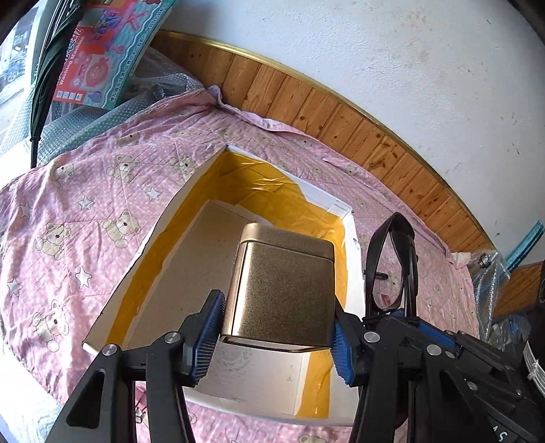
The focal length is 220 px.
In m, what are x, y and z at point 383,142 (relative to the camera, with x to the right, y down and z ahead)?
(0.366, -0.268, 0.636)

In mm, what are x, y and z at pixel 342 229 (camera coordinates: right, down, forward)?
(111, 11, 338)

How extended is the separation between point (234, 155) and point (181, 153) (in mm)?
170

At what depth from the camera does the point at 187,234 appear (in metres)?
0.321

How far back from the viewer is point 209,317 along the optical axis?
0.084 metres

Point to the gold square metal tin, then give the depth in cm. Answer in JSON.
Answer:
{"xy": [282, 284], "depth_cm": 8.7}

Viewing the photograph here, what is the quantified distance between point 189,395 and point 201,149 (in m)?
0.452

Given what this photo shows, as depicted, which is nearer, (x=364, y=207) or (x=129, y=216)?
(x=129, y=216)

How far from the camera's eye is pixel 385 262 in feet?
1.658

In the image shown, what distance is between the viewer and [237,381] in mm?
211

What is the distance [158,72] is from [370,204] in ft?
2.568

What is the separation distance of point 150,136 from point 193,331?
1.655 feet

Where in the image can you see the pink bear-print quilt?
(73,216)

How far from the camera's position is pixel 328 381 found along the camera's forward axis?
187 mm

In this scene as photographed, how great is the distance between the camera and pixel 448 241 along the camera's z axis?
2.536 ft

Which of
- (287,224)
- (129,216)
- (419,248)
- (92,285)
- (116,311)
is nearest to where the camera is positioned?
(116,311)

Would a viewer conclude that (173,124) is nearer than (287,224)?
No

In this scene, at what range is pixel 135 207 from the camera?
12.08 inches

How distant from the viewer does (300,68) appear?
0.565 metres
